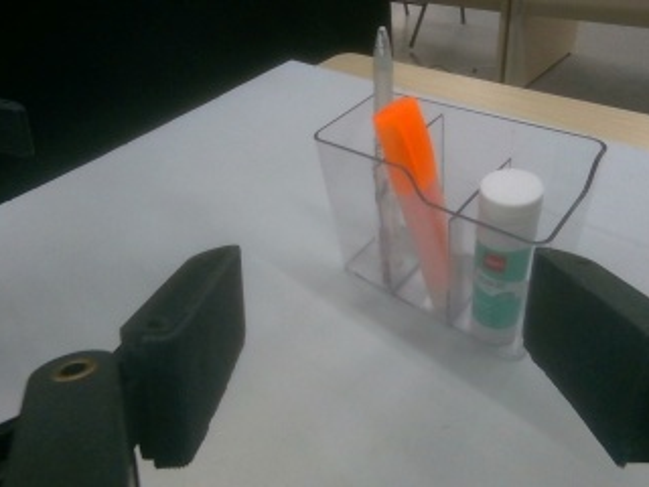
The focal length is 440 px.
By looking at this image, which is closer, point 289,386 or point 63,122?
point 289,386

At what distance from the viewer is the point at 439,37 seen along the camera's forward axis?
2299mm

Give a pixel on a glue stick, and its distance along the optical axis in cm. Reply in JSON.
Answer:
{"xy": [503, 250], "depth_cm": 18.6}

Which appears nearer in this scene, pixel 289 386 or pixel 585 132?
pixel 289 386

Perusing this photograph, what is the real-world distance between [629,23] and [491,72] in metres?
0.635

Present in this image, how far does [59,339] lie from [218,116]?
30.5 centimetres

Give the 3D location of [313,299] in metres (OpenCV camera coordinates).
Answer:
(-0.007, 0.036, 0.287)

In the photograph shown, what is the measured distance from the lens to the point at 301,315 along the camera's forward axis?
0.915ft

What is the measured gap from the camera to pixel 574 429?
0.199 metres

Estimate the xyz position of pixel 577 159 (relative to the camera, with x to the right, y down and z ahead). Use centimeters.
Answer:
(11.6, -3.9, 19.7)

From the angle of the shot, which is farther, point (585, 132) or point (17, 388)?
point (585, 132)

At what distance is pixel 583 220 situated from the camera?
19.8 cm

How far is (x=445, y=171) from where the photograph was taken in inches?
10.04

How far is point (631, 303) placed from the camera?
7.1 centimetres

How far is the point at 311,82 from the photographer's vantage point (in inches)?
21.36

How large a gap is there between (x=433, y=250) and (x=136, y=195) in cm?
30.6

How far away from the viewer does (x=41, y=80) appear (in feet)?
1.792

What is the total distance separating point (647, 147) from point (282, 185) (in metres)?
0.323

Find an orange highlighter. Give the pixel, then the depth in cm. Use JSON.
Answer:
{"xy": [416, 193], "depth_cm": 20.2}

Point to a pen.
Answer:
(382, 153)
